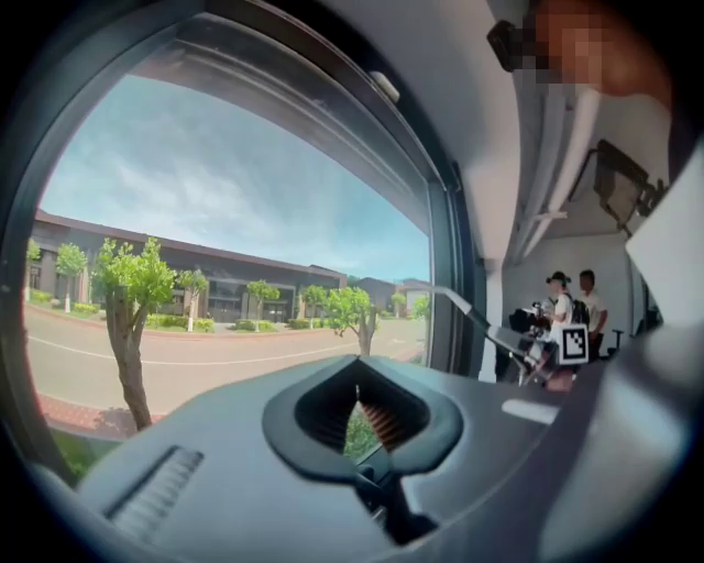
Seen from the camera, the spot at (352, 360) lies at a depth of 3.8 inches.
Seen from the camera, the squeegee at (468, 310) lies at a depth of 11.4 inches.
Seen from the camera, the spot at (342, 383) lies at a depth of 3.4 inches.
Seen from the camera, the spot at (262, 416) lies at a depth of 1.8 inches.
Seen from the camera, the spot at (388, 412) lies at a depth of 3.0 inches.
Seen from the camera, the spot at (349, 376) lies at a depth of 3.6 inches.
